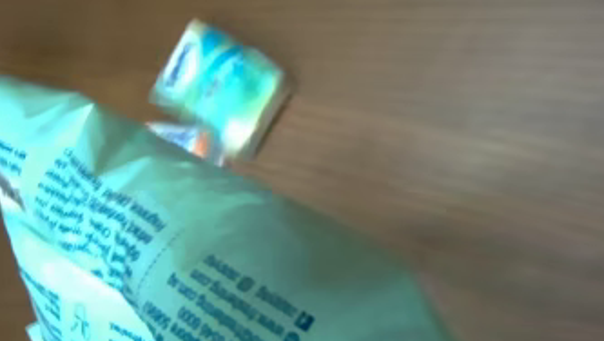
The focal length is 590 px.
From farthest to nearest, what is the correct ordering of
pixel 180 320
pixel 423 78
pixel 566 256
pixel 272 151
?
1. pixel 272 151
2. pixel 423 78
3. pixel 566 256
4. pixel 180 320

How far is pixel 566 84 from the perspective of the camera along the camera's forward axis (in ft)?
1.041

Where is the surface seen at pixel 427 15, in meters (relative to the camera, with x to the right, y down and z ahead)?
(0.071, -0.088, 0.339)

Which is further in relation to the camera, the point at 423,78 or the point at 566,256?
the point at 423,78

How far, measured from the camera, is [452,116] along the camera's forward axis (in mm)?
333

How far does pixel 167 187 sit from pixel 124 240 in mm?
10

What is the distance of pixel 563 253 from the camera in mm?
315

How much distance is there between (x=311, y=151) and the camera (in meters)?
0.354

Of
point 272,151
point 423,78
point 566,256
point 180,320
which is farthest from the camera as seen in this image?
point 272,151

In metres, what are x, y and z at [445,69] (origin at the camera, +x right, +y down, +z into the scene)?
(0.080, -0.057, 0.335)

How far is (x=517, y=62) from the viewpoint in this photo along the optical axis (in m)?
0.325

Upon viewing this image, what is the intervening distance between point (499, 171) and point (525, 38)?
0.239ft

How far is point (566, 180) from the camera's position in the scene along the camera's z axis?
1.036 ft

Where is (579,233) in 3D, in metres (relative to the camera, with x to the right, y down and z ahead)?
(0.143, 0.032, 0.313)

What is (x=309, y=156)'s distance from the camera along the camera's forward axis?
354mm

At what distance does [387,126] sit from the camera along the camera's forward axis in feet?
1.122

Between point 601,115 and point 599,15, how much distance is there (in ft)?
0.172

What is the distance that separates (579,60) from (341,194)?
145 mm

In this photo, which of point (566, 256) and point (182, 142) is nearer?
point (566, 256)

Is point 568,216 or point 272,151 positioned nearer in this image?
point 568,216

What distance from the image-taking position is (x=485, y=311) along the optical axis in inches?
12.75

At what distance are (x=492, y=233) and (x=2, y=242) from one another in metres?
0.332

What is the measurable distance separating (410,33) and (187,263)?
288 millimetres
